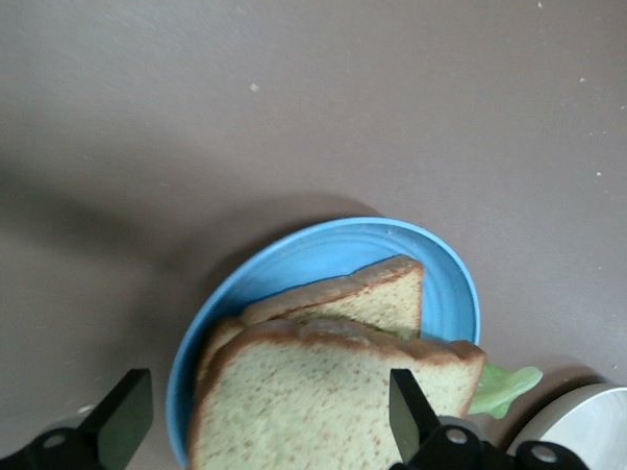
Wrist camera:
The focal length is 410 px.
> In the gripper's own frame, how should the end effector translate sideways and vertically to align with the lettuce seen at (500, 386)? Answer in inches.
6.8 in right, then 3.1 in down
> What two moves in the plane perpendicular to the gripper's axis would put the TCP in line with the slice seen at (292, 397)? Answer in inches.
0.3 in right, then 1.1 in down
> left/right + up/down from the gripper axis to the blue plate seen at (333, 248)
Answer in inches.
1.2 in right, then 1.7 in up
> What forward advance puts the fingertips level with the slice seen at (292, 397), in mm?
37 mm
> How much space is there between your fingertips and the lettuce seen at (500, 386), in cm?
24.1 cm
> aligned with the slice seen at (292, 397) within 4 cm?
yes
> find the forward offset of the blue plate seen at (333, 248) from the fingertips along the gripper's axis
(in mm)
64 mm
